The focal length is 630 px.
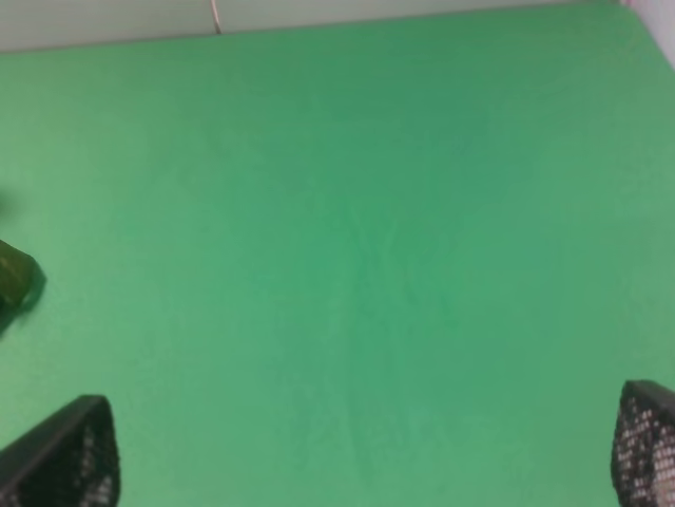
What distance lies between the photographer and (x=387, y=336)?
0.381 metres

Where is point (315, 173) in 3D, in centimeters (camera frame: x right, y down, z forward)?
(-1.5, -6.3, 48.4)

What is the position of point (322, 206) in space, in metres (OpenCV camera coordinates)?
(-0.010, -0.037, 0.460)

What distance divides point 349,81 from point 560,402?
1.099ft

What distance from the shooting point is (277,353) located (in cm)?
37.9

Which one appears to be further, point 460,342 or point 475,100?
point 475,100

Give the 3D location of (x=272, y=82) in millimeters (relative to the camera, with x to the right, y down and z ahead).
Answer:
(-56, -155, 568)

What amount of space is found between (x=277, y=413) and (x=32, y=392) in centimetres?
14.6

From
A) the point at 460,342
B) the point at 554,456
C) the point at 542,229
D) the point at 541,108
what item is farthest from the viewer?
the point at 541,108

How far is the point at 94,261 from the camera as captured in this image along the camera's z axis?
43.9 centimetres

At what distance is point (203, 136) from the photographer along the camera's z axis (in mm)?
523

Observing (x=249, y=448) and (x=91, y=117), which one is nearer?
(x=249, y=448)

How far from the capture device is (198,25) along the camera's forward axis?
0.614 m

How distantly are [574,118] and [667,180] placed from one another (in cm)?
8.8

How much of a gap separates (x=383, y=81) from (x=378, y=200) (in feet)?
0.487

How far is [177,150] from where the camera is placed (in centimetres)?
51.4

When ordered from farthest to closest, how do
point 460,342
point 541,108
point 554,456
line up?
point 541,108, point 460,342, point 554,456

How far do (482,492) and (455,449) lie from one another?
2.5 cm

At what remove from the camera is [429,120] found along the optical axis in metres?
0.517

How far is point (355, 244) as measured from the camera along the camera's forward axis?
1.420 feet

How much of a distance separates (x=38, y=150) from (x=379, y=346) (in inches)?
13.27

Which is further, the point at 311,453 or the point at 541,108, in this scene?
the point at 541,108

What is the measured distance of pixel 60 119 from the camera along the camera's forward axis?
55.2cm
